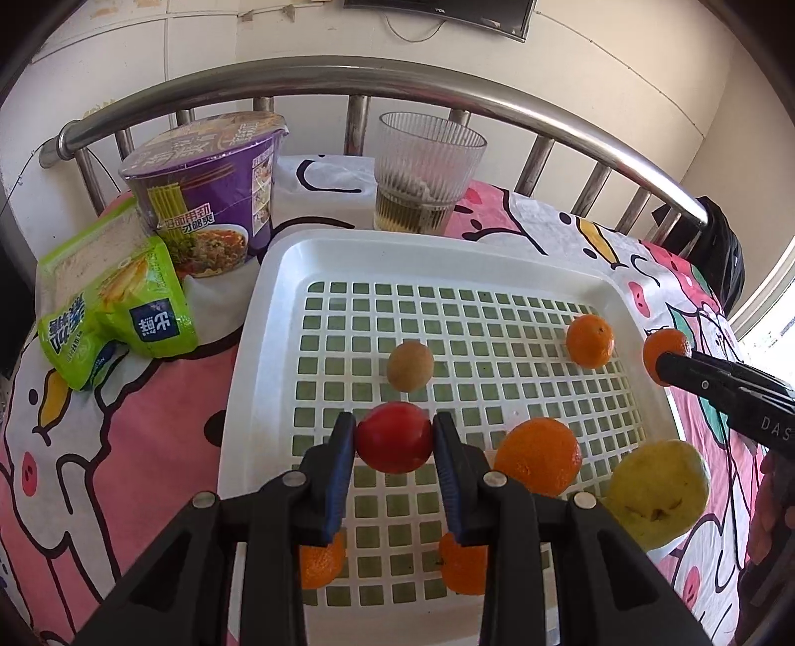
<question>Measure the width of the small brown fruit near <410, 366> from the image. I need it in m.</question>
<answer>About 0.028 m across.</answer>
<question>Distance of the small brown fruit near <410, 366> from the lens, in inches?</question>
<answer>I'd estimate 6.3 in.</answer>
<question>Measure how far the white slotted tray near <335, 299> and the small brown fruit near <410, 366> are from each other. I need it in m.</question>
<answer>Around 0.077 m, point to point.</answer>
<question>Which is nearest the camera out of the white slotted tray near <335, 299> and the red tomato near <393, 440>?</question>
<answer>The red tomato.</answer>
